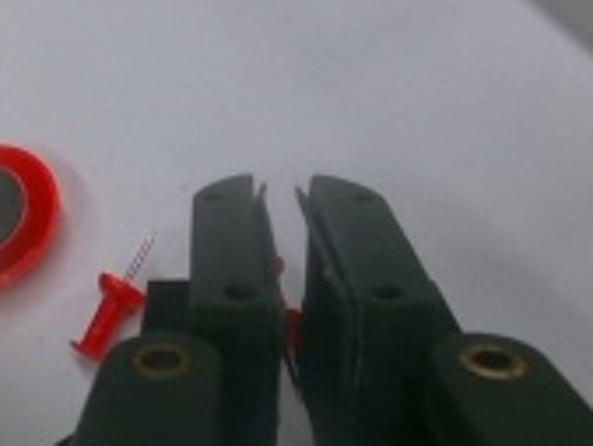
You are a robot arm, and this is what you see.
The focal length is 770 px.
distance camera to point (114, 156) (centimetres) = 14.0
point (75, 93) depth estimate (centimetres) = 14.7
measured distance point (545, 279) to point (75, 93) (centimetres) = 9.2
